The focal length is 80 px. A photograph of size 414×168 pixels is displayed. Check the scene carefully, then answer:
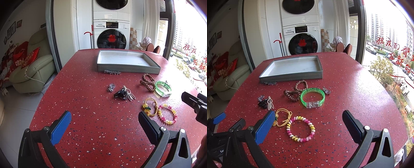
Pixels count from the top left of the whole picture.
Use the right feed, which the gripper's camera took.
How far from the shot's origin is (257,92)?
0.971 ft

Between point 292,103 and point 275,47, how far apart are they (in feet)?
4.283

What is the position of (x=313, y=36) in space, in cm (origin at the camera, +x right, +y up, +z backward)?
(7.7, 84.4, -109.5)

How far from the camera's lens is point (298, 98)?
0.790ft

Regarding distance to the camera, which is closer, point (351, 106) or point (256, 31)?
point (351, 106)

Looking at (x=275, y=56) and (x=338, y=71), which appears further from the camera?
(x=275, y=56)

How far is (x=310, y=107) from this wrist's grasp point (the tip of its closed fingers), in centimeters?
9.2

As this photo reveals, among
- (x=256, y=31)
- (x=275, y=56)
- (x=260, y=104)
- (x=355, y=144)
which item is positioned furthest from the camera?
(x=275, y=56)

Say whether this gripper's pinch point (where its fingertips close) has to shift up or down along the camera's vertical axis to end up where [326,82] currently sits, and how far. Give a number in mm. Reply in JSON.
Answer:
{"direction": "up", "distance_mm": 60}

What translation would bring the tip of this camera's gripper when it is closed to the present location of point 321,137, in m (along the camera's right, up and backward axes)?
(0.028, -0.075, -0.026)

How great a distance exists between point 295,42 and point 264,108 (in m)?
1.226

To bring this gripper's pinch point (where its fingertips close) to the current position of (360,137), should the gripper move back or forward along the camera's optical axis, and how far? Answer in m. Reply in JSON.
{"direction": "back", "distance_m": 0.074}

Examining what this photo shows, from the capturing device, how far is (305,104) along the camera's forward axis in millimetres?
216

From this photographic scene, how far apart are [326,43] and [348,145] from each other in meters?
1.471

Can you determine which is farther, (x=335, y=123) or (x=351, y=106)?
(x=351, y=106)

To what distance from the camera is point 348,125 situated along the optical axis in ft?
0.278

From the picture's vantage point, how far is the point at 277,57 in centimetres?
129.5

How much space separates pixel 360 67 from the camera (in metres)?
0.385

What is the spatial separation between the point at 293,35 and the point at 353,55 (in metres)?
1.295

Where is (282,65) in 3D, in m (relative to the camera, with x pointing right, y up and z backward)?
(-0.160, 0.142, -0.467)

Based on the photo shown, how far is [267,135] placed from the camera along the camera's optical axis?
0.519 feet

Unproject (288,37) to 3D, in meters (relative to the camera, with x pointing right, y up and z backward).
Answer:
(-0.329, 0.821, -1.072)

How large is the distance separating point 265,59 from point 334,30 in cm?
121.6

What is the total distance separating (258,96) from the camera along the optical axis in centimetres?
27.6

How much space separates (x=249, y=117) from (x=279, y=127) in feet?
0.403

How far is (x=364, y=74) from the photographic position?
1.089 feet

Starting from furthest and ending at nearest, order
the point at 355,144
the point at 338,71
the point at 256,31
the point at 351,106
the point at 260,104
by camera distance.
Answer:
the point at 256,31
the point at 338,71
the point at 260,104
the point at 351,106
the point at 355,144
